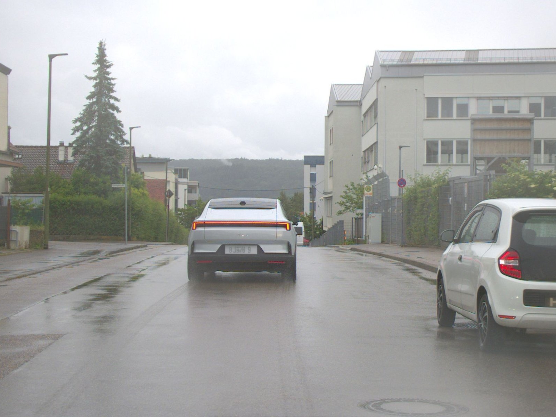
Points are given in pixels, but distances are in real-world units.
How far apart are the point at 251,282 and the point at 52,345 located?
888 cm

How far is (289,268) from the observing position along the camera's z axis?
68.0ft

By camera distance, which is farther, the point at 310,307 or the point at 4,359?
the point at 310,307

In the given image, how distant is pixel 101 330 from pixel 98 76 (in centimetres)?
5560

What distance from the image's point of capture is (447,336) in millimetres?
13799

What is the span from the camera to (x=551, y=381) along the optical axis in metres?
11.4

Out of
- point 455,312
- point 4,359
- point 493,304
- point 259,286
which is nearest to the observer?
point 4,359

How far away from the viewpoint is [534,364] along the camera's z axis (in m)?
11.3

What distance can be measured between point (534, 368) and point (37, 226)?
27937mm

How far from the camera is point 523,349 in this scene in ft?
38.8

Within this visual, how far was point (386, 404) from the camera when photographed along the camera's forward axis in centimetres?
854

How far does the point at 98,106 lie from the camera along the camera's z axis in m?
67.9

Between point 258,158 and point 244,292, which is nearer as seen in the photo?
point 244,292

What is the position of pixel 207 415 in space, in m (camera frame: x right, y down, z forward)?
(-0.48, 1.40, 8.13)

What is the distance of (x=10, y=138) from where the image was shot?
154ft

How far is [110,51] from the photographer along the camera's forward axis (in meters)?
67.7

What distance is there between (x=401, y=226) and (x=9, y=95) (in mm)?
19332

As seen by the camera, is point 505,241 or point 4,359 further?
point 505,241

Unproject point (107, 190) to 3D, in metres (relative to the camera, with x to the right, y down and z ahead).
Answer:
(-9.33, -0.99, 65.28)

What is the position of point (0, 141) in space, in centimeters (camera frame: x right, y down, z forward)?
(-1054, -252, 4533)

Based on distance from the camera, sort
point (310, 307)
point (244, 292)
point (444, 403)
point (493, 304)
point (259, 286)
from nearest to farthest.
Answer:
1. point (444, 403)
2. point (493, 304)
3. point (310, 307)
4. point (244, 292)
5. point (259, 286)

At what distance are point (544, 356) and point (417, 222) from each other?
37.9m

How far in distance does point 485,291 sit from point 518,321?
60 centimetres
